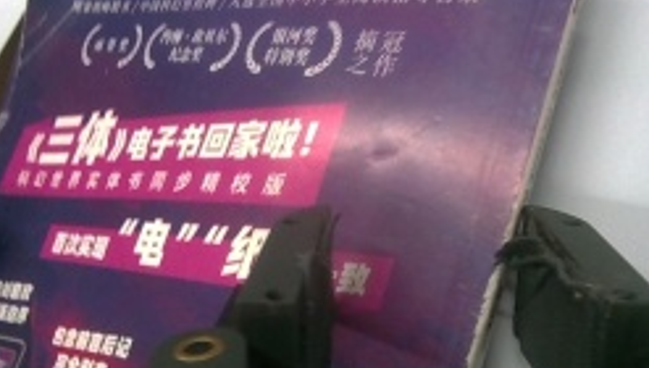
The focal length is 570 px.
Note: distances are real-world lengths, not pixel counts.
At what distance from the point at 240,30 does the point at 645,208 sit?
0.110 m

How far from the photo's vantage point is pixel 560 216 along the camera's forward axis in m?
0.091

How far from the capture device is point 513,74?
9.5cm

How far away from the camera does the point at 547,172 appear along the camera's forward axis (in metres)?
0.113

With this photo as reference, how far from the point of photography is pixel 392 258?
0.348 feet

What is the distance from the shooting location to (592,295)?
68mm

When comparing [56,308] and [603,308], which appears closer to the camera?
[603,308]

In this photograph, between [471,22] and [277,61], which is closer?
[471,22]

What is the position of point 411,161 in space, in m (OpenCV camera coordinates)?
(0.016, -0.004, 0.102)

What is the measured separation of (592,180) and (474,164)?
0.033 m

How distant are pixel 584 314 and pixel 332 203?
0.183 ft

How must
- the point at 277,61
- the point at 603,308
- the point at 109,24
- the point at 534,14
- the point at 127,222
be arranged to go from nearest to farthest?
the point at 603,308
the point at 534,14
the point at 277,61
the point at 127,222
the point at 109,24

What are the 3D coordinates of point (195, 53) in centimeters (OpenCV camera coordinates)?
(-3.6, -3.7, 16.8)

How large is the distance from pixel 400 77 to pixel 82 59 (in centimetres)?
12.6

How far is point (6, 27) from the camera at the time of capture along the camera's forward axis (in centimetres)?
28.9

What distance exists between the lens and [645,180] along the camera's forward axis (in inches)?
4.08

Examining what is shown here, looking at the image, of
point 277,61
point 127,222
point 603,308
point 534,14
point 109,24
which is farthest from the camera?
point 109,24

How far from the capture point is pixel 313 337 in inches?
3.27

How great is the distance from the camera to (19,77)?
0.208m

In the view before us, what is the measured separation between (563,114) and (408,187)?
38mm

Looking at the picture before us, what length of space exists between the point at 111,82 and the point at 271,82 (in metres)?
0.066

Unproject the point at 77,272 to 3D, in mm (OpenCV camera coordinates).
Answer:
(-70, 25, 167)
